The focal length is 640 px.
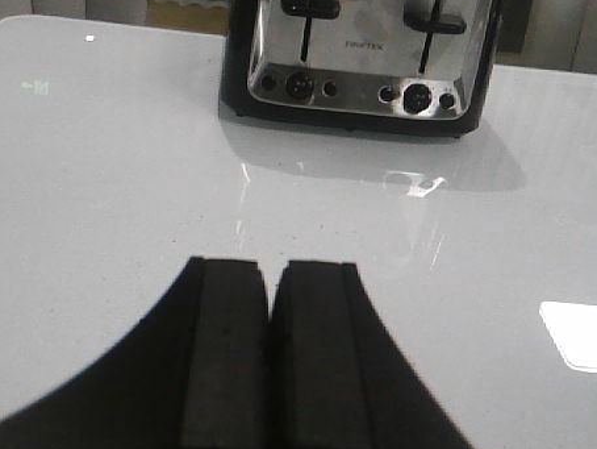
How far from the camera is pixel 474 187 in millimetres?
578

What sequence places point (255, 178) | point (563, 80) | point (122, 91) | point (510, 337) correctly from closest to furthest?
point (510, 337)
point (255, 178)
point (122, 91)
point (563, 80)

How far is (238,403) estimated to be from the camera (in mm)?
81

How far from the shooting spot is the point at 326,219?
498 millimetres

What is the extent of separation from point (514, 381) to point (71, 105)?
465mm

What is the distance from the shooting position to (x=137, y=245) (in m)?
0.437

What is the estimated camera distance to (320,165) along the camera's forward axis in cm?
57.7

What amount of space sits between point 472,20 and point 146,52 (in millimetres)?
402

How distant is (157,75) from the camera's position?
718 mm

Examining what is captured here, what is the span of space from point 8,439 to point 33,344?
1.008ft

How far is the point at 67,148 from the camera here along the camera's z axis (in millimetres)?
544

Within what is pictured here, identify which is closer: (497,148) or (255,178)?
(255,178)

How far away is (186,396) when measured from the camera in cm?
8.0

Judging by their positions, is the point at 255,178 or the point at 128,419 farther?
the point at 255,178

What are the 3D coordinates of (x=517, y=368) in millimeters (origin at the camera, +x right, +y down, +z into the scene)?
(125, 81, 387)

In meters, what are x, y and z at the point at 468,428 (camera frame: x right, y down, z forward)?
(0.086, 0.102, 0.345)

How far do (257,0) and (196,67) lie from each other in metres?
0.203

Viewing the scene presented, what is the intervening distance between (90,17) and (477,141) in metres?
1.199

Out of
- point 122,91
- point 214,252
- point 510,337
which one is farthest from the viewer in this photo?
point 122,91

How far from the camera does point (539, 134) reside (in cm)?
70.8

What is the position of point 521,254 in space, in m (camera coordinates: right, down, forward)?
(0.165, 0.022, 0.491)

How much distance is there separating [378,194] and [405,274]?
11.3cm

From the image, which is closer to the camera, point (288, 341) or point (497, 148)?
point (288, 341)
